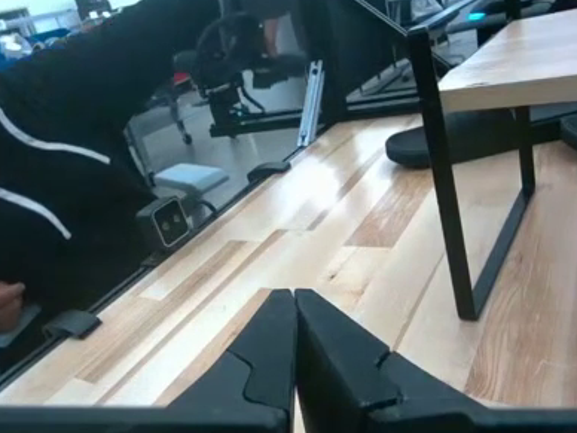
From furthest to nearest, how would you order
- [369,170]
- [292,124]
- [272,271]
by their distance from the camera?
[292,124] > [369,170] > [272,271]

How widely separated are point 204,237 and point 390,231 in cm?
20.5

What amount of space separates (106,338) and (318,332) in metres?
0.352

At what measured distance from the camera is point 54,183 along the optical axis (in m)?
0.521

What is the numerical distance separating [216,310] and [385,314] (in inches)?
5.33

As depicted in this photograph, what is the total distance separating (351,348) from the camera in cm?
7.6

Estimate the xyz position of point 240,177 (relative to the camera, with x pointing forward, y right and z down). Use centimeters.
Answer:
(70.2, -7.1, -5.6)

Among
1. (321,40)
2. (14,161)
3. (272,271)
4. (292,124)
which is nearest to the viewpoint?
(272,271)

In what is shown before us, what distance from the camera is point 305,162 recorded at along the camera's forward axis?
691 mm

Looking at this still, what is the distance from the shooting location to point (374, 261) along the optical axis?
15.93 inches

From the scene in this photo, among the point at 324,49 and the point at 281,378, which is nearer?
the point at 281,378

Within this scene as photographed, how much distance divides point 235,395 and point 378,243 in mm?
378

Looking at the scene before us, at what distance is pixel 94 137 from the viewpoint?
22.68 inches

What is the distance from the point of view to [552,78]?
0.218 metres

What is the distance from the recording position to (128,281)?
475mm

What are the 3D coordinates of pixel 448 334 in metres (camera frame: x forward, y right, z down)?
(0.304, 0.097, 0.072)

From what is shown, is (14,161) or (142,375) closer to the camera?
(142,375)

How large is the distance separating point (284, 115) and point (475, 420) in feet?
3.029

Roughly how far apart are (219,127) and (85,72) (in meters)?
0.426

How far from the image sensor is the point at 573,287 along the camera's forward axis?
318mm

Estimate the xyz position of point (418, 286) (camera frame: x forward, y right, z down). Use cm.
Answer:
(35.7, 9.3, 5.0)

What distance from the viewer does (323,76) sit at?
0.801 meters

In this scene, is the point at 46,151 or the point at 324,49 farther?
the point at 324,49
